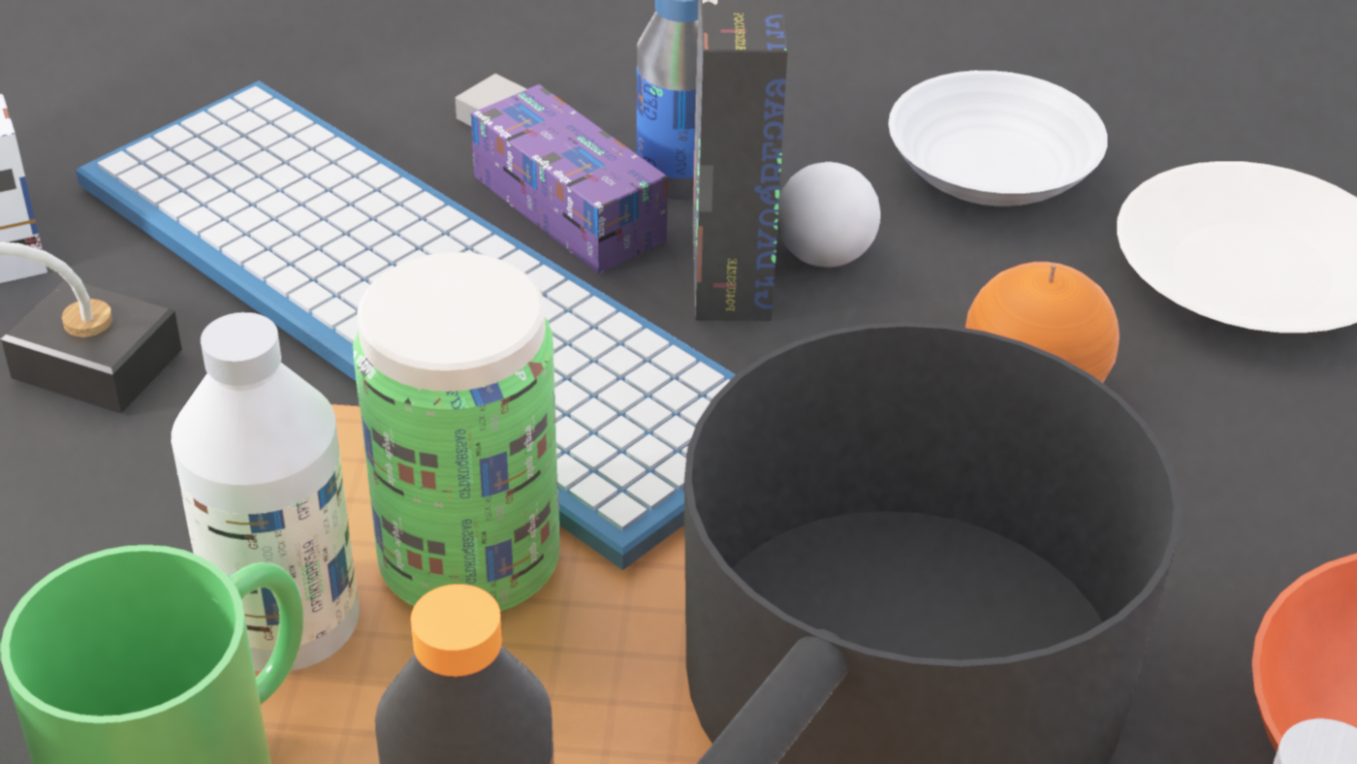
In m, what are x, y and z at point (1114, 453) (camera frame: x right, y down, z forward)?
(0.187, 0.031, 0.880)

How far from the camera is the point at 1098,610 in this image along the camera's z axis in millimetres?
923

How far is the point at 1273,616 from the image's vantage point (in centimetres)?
86.3

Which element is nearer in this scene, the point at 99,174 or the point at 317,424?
the point at 317,424

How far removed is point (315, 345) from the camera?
3.456ft

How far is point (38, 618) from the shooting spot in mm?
789

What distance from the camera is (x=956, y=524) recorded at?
0.97 meters

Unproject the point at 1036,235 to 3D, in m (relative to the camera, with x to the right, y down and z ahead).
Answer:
(0.201, -0.083, 1.151)

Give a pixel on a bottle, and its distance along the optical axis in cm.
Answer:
(268, 485), 82.4 cm

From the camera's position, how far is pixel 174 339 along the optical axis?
1.05 m

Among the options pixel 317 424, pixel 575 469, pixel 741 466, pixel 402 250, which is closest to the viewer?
pixel 317 424

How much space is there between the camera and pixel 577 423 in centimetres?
100.1

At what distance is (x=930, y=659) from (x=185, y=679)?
1.026 feet

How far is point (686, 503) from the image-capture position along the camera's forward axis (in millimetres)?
822

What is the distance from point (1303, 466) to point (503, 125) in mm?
466

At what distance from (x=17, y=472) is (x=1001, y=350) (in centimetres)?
47.5

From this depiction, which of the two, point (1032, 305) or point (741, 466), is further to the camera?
point (1032, 305)

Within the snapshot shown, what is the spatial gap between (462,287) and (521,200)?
0.29 metres
